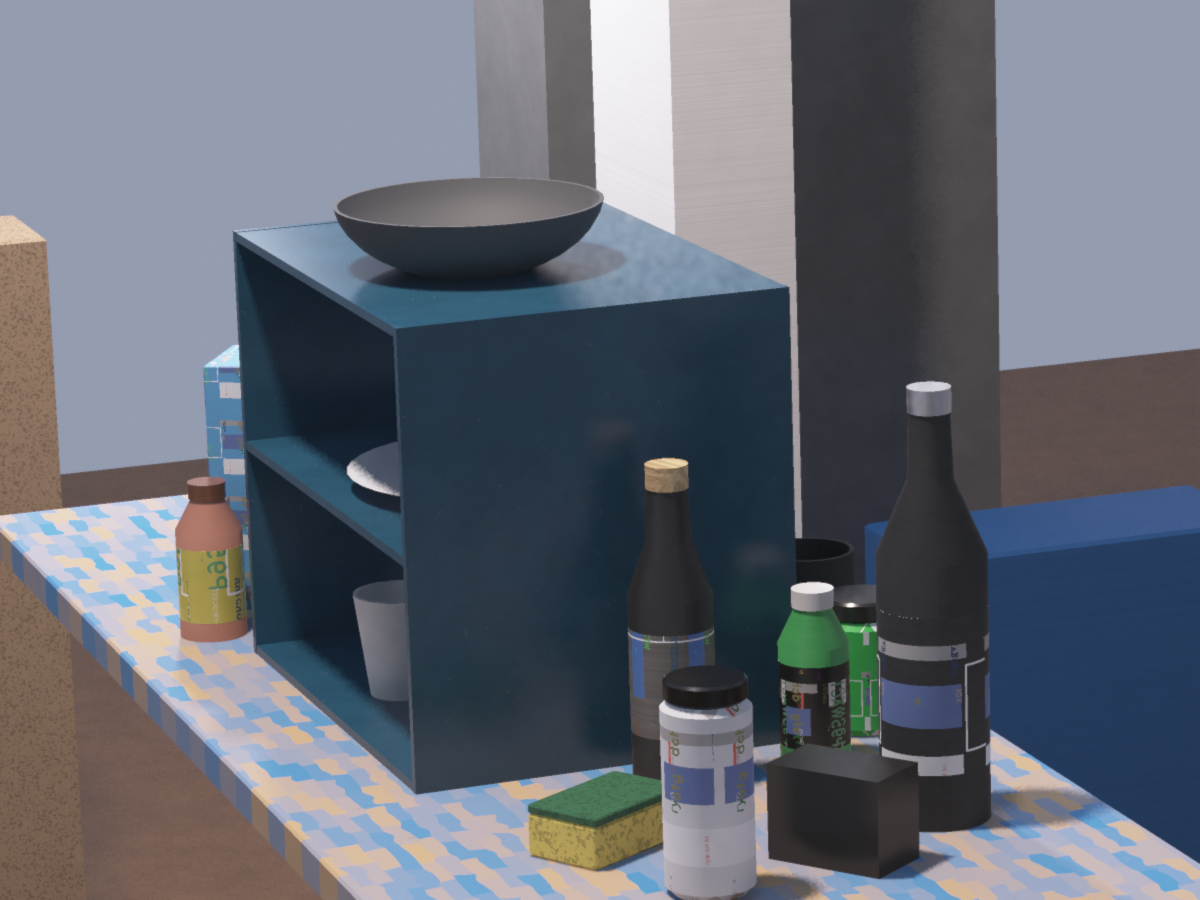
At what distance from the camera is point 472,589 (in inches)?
130.84

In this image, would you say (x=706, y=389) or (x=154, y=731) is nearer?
(x=706, y=389)

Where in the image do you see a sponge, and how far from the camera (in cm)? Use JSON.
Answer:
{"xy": [598, 821], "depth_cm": 315.6}

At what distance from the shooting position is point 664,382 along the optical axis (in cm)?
334.1

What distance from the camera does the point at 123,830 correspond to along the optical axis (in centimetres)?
612.2

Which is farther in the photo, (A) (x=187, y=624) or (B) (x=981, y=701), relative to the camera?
(A) (x=187, y=624)

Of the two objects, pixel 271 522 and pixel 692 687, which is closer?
pixel 692 687

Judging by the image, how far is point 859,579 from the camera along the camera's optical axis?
17.156 ft

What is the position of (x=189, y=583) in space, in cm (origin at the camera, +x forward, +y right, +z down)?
(373.9, -32.3, 10.5)

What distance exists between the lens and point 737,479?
3.377 metres

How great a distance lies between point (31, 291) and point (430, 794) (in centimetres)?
183.2

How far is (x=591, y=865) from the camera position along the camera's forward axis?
10.380ft

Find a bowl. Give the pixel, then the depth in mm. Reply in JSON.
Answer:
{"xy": [469, 202], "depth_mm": 3545}

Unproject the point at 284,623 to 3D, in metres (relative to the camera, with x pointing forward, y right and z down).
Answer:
(3.710, -0.246, 0.135)

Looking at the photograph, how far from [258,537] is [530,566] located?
0.414 m

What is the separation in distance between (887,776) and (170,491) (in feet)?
15.941

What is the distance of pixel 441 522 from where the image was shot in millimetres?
3305

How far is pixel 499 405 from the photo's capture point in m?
3.302

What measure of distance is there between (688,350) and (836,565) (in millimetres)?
243
